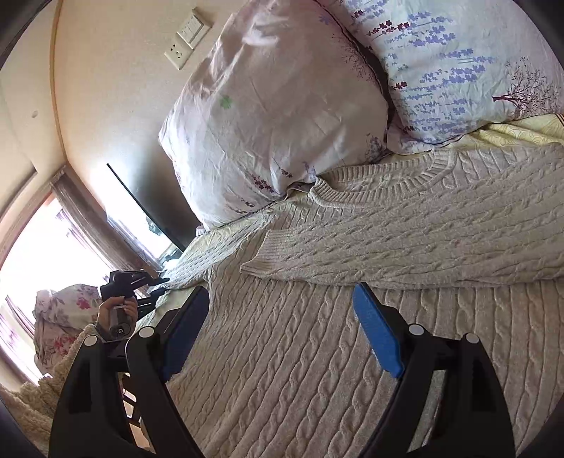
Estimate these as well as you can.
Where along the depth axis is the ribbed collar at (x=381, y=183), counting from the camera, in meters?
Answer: 0.253 meters.
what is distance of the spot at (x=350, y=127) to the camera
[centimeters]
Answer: I'd estimate 26.4 centimeters.
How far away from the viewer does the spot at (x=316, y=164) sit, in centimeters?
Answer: The spot at (x=316, y=164) sits about 32.2 centimeters away.
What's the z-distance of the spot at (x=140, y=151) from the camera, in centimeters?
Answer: Maybe 74.3 centimeters.
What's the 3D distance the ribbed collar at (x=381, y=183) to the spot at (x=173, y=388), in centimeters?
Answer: About 37.5 centimeters apart.
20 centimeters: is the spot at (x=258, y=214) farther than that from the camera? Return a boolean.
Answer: true
